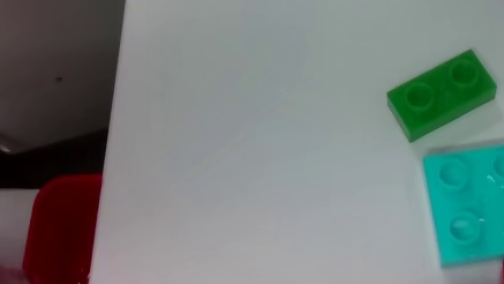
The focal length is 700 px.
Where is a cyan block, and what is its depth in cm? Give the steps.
Position in the image: (482, 188)
Edge pixels: (478, 148), (496, 258)
Size in pixels = √((496 - 478)² + (258 - 148)²) = 111 px
Physical size ≈ 3.1 cm
Depth = focal length × physical size / size in pixels = 700 × 3.1 / 111 = 19.5 cm
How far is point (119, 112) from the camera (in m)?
0.237
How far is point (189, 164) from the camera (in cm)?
22.6
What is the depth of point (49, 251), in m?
0.665
